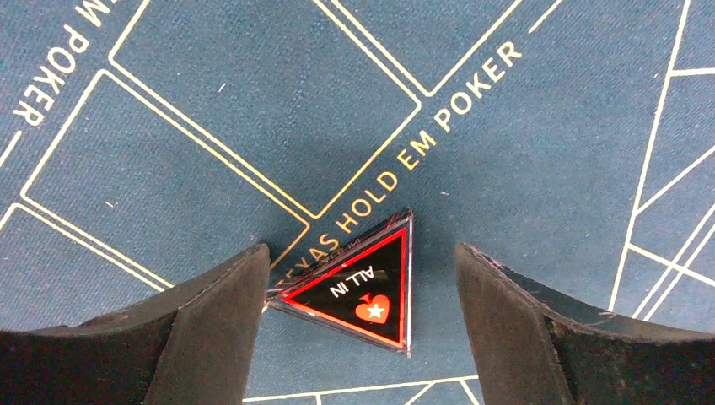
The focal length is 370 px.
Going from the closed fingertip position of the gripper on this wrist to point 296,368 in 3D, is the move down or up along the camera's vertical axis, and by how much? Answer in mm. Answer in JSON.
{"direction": "down", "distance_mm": 50}

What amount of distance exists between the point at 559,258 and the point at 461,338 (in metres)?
0.058

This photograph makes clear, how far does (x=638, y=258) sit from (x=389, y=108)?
0.442 ft

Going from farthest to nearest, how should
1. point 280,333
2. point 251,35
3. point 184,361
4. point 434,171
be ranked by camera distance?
1. point 280,333
2. point 434,171
3. point 251,35
4. point 184,361

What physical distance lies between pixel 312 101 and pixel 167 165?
58mm

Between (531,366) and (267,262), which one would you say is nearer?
(531,366)

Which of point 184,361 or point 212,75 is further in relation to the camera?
point 212,75

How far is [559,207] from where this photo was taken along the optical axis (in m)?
0.152

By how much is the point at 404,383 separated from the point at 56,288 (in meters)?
0.160

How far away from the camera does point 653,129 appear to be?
14.3 centimetres

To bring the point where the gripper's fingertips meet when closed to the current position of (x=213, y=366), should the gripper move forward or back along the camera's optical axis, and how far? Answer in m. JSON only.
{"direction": "back", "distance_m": 0.056}

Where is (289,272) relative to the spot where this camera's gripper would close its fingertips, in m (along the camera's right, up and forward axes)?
(-0.029, -0.001, 0.006)

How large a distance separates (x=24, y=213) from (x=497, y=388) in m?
0.175

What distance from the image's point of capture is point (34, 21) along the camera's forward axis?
0.114 m

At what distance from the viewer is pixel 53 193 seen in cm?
13.4

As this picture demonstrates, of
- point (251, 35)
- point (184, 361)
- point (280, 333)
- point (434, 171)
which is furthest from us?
point (280, 333)

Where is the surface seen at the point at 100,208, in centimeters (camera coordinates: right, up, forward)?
(-10.0, 0.0, 13.7)

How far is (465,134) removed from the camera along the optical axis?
0.453 feet

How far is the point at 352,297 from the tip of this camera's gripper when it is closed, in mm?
12

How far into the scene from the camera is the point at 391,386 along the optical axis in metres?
0.183

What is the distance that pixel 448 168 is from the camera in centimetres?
14.2

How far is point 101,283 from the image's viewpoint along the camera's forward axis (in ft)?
0.488

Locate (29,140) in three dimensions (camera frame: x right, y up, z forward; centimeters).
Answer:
(-11.7, 2.3, 12.6)

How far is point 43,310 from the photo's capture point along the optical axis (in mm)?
151

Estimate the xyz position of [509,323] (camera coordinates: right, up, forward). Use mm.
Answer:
(37, -30, 94)

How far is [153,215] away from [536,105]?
0.496 ft
